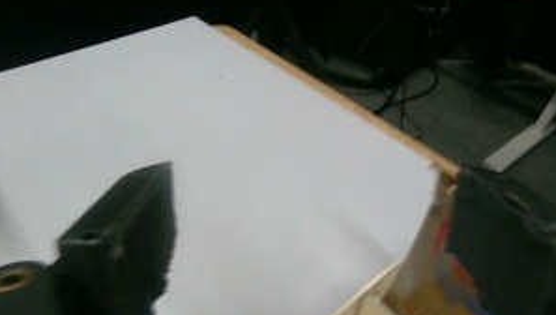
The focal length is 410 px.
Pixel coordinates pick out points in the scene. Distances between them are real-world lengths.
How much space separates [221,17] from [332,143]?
1.189 m

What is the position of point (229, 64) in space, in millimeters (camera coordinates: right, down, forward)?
(-70, -133, 591)

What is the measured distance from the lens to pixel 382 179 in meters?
0.434

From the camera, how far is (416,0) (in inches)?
61.85

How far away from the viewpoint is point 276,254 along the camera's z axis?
13.93 inches

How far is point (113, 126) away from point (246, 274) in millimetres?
250

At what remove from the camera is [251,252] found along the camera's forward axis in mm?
353

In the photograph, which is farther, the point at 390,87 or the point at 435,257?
the point at 390,87

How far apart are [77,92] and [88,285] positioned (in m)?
0.512

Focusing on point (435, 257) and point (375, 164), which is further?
point (375, 164)

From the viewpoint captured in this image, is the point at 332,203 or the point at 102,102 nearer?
the point at 332,203

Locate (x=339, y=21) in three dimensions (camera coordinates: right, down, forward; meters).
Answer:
(0.242, -0.533, 1.624)

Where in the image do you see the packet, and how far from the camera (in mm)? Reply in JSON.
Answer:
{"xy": [429, 312], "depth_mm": 234}

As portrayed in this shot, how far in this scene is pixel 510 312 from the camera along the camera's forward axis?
7.6 centimetres

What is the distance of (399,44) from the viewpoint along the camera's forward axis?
162.9 centimetres

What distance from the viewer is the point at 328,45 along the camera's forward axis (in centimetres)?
166.7

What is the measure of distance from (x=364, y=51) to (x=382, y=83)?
0.196m

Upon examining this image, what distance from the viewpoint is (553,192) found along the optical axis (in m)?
1.361
